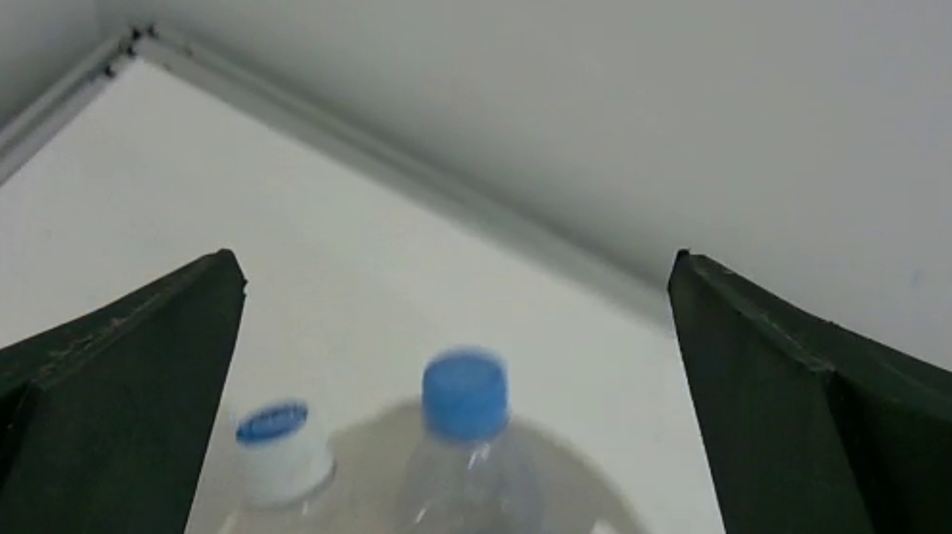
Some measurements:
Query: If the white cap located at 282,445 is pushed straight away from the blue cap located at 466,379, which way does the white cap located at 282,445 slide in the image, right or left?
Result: left
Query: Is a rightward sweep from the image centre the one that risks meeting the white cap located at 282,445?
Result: no
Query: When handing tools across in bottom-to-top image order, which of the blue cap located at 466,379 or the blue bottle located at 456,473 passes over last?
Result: the blue cap
